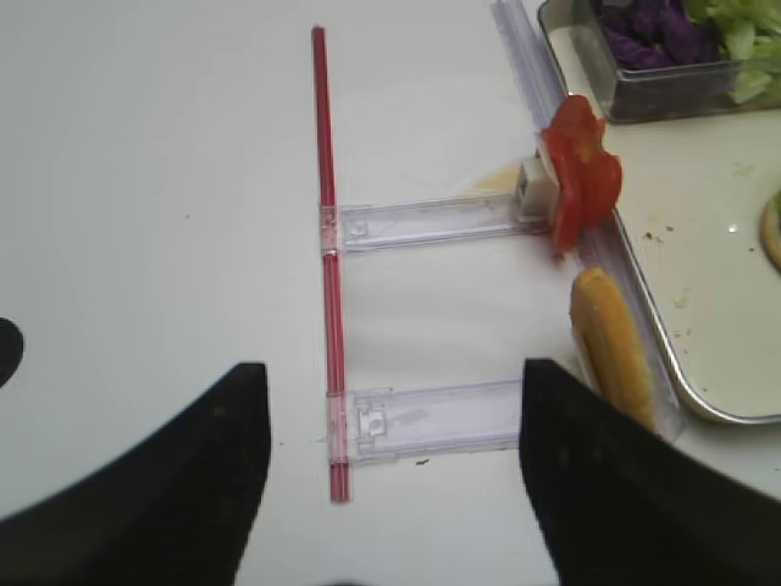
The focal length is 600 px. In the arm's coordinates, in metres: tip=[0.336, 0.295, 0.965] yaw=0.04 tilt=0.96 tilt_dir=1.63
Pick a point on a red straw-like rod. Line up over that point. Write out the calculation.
Red straw-like rod: at (332, 275)
Where the gripper would land: (404, 557)
Gap right in the picture ≈ -0.044 m
Gap up in the picture ≈ 0.166 m
Picture right, in the arm's axes = (cos(yaw), sin(yaw)) = (cos(0.04), sin(0.04)) = (0.999, 0.040)
Picture up, in the arm's axes = (-sin(yaw), cos(yaw)) = (-0.040, 0.999)
Move = gap right · picture right + gap up · picture up = -0.044 · (0.999, 0.040) + 0.166 · (-0.040, 0.999) = (-0.051, 0.164) m
New position = tip + move = (0.336, 0.295) + (-0.051, 0.164) = (0.285, 0.459) m
Length of the move = √((-0.051)² + 0.164²) = 0.172 m
Lined up already (within 0.02 m)? 0.172 ≥ 0.02, so no
